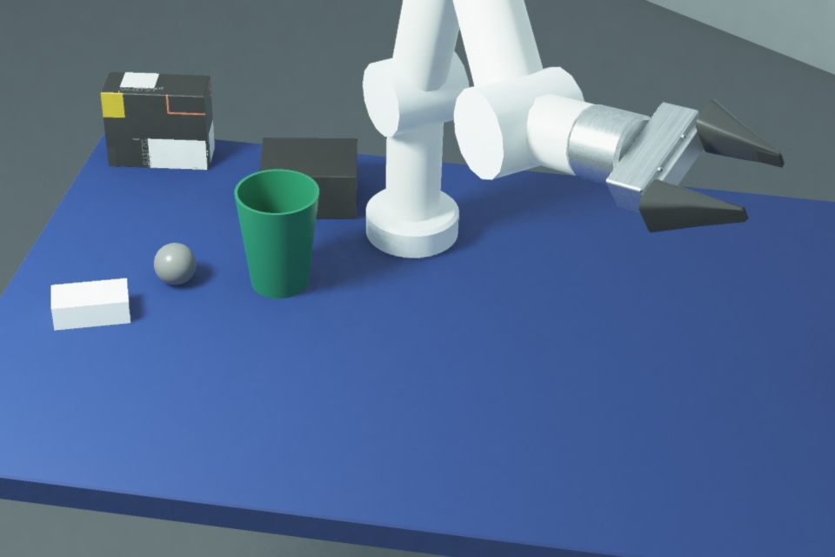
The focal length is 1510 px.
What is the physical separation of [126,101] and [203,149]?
101 millimetres

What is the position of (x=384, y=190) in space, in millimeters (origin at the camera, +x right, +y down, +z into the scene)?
(-35, -96, 1642)

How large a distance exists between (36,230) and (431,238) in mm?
1748

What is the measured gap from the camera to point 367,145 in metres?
3.446

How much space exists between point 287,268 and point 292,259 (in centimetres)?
1.1

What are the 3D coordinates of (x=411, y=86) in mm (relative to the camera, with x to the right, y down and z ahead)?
(-6, -189, 1491)

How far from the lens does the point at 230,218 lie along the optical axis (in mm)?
1653

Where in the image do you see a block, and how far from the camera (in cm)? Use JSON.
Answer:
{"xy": [90, 304], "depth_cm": 147.6}

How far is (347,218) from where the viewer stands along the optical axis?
1655mm

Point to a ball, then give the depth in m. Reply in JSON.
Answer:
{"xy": [175, 264], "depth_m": 1.522}

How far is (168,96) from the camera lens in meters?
1.676

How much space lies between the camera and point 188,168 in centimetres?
173.0

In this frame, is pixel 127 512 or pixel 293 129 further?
pixel 293 129

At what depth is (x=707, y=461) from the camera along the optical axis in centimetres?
135.4

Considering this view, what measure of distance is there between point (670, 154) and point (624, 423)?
34.8 centimetres

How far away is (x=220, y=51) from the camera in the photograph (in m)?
3.799

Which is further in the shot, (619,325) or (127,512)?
(619,325)

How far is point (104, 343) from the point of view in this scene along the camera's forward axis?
1469 millimetres

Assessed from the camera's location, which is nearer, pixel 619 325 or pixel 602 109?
pixel 602 109
